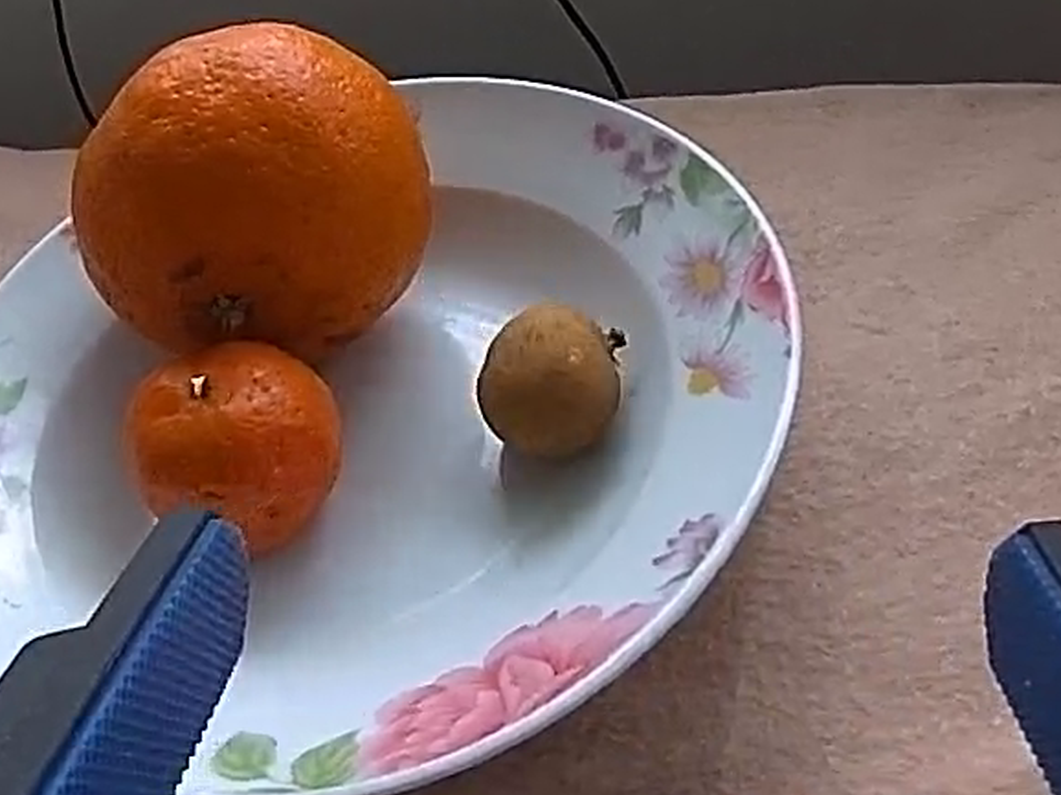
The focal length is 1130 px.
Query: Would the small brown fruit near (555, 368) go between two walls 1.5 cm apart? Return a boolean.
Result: false
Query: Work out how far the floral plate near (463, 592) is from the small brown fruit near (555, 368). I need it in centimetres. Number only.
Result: 4.4
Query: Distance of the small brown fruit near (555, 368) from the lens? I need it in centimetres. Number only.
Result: 20.2
